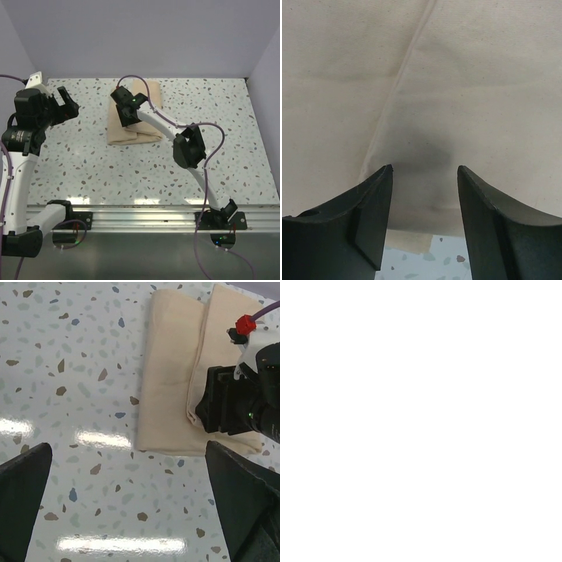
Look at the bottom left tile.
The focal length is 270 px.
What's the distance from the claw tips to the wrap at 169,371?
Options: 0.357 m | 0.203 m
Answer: 0.357 m
